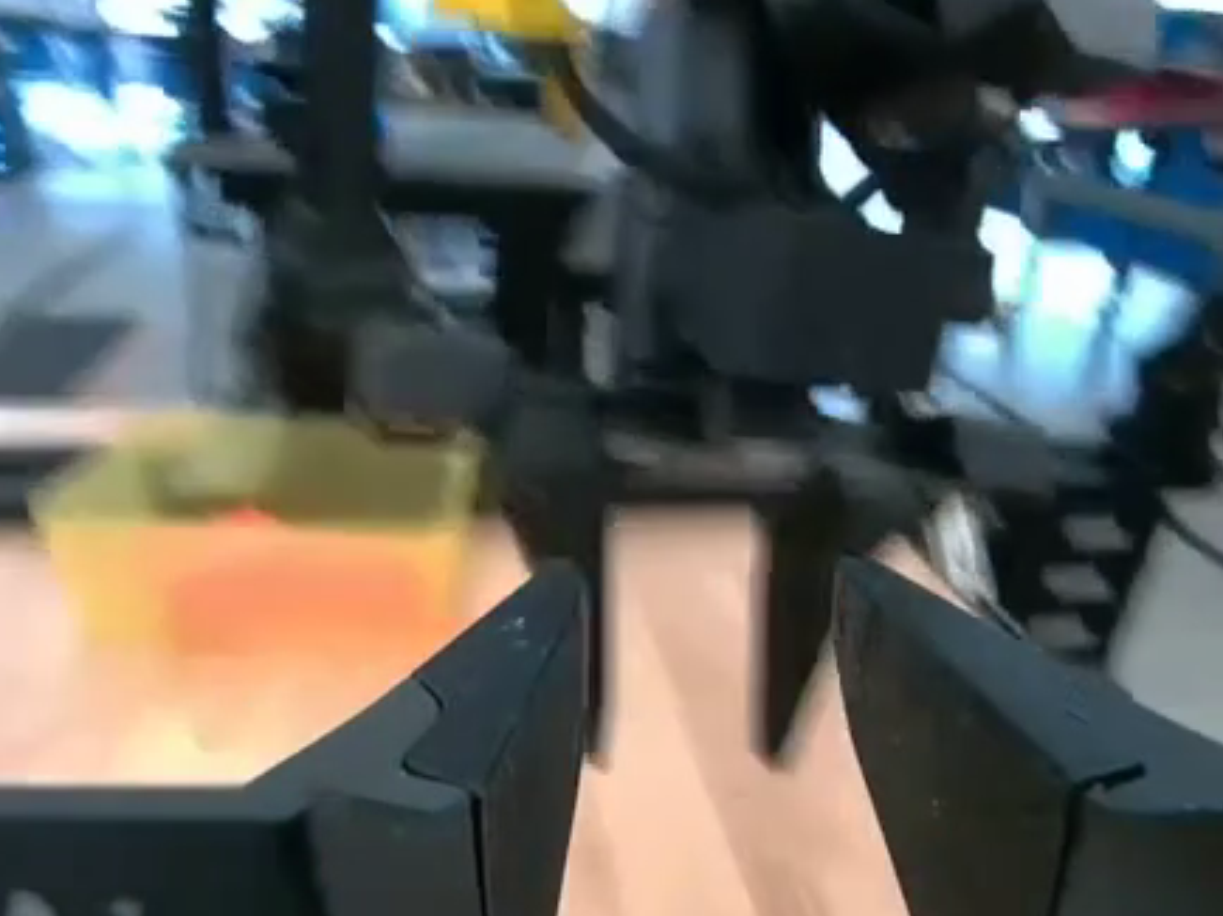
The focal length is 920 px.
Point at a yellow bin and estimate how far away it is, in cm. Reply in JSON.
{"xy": [255, 534], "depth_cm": 40.1}
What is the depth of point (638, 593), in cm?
50.0
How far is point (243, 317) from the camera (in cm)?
50.8
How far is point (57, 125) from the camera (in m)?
4.77
